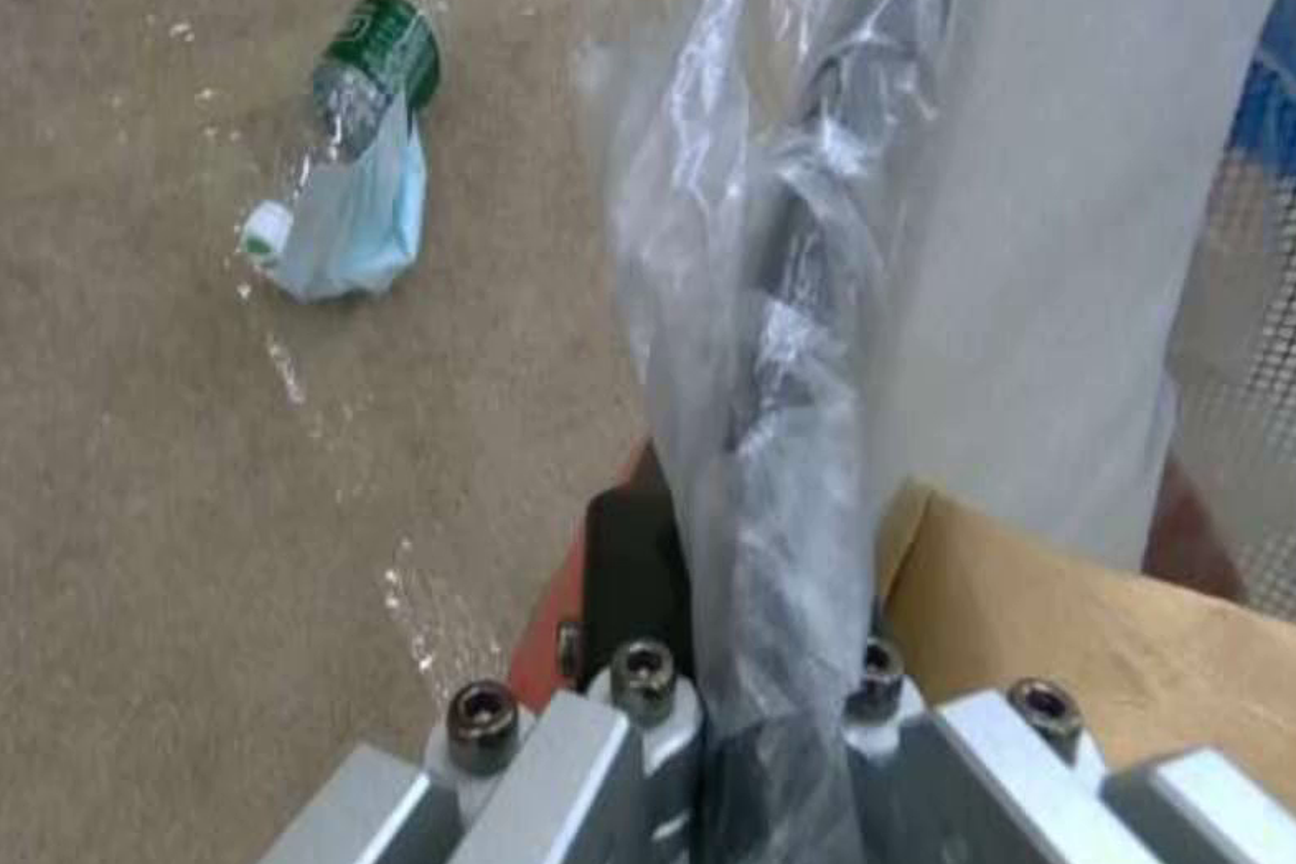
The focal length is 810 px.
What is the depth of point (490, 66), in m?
0.580
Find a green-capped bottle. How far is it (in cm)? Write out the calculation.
Pixel: (380, 58)
Endpoints: (330, 144), (421, 8)
Span in pixels = sqrt((421 - 330)^2 + (144 - 8)^2) = 164 px
True span: about 9.2 cm
Depth = focal length * true span / span in pixels = 810 * 9.2 / 164 = 45.4 cm
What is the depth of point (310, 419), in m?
0.447
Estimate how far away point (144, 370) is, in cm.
42.5
